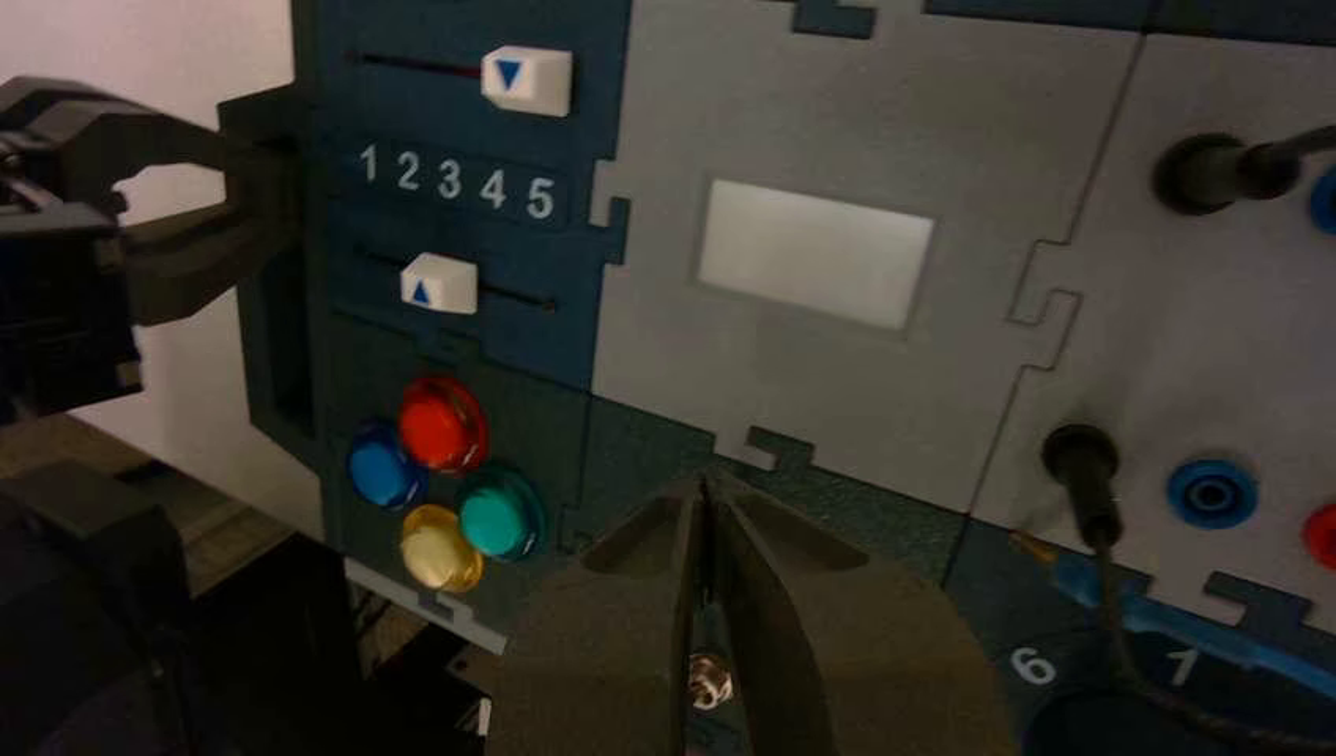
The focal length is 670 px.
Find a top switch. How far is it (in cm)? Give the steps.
Location: (526, 71)
Edges: (483, 76), (570, 85)
Apparent size = √((570 − 483)² + (85 − 76)²) = 87 px
True size ≈ 2.0 cm
Depth = focal length × true size / apparent size = 670 × 2.0 / 87 = 15.4 cm
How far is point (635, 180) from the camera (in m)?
0.162
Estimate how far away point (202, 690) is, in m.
0.320
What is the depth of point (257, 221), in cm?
19.7
